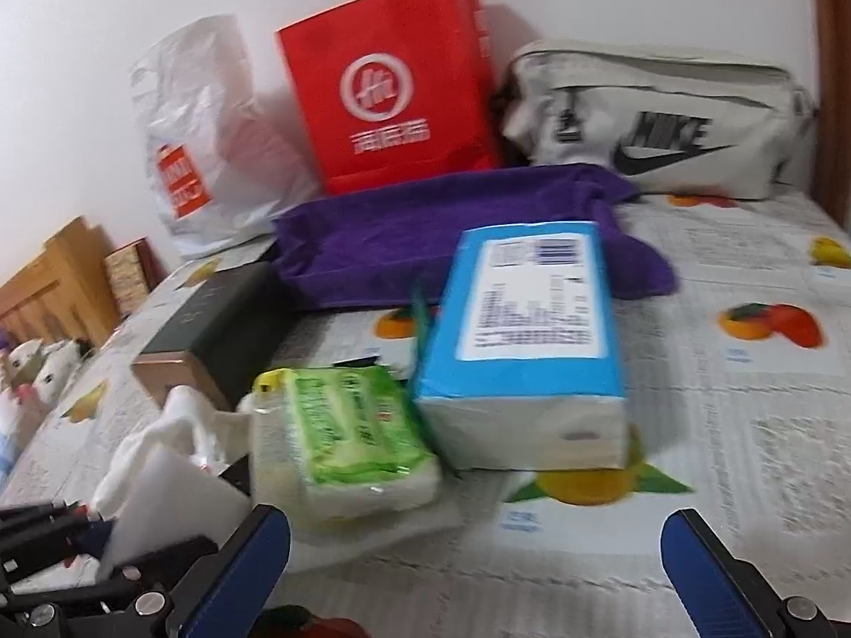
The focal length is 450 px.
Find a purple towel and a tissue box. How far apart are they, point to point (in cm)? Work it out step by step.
Purple towel: at (351, 251), depth ~ 43.3 cm
Tissue box: at (520, 378), depth ~ 18.4 cm
Difference in the image plane ~ 19.8 cm
Depth difference = 43.3 - 18.4 = 24.9 cm
Distance = sqrt(difference in the image plane**2 + depth difference**2) = sqrt(19.8**2 + 24.9**2) = 31.8 cm
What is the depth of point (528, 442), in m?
0.199
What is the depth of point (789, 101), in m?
0.344
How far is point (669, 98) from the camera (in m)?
0.370
